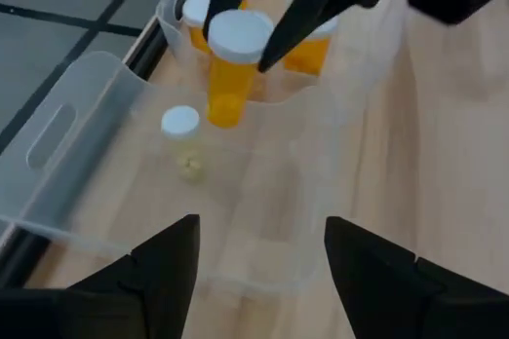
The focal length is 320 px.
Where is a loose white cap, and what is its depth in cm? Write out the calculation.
Position in the image: (180, 121)
Edge pixels: (162, 128), (198, 114)
Size in the image = sqrt((198 - 162)**2 + (128 - 114)**2) = 39 px
Actual size ~ 2.6 cm
Depth = focal length * actual size / size in the image = 320 * 2.6 / 39 = 21.3 cm
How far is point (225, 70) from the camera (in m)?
0.14
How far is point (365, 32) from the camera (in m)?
0.36
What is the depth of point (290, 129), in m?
0.29
